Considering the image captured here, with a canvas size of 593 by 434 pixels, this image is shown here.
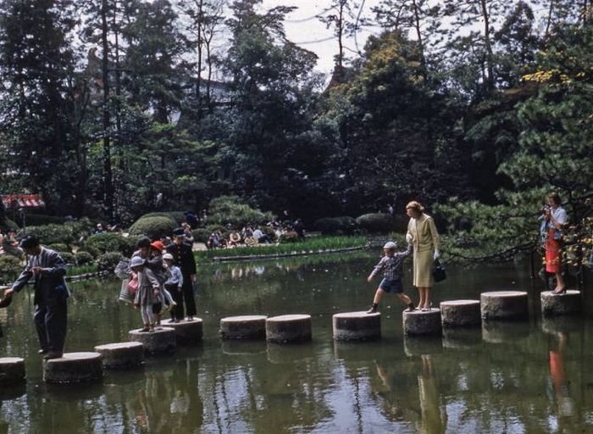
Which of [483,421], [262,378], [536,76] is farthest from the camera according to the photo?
[536,76]

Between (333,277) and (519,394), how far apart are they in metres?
12.5

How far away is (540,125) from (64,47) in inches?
1105

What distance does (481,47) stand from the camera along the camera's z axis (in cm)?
3675

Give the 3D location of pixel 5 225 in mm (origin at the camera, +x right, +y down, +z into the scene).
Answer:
(-12510, 346, 33844)

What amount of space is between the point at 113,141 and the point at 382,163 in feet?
43.7

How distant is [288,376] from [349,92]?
33.2m

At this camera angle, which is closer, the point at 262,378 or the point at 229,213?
the point at 262,378

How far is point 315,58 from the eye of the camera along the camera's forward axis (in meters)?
43.7

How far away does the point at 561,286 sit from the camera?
36.7ft

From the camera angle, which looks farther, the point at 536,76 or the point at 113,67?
the point at 113,67

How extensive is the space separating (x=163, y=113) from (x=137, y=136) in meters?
6.32

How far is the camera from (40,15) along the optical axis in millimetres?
36719

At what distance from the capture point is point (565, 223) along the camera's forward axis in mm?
10422

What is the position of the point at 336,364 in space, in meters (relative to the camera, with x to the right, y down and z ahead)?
(0.45, 1.65, 8.84)

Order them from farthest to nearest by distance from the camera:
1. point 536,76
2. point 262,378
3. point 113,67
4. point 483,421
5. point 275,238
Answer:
point 113,67, point 275,238, point 536,76, point 262,378, point 483,421

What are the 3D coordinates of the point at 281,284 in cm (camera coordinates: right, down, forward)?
(-35, 158, 1847)

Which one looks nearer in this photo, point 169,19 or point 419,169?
point 419,169

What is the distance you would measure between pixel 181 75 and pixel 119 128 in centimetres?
918

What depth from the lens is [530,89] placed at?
32.0 metres

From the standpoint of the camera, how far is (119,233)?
99.2 ft

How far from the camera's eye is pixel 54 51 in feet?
122

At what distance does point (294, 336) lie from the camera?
10.3 m
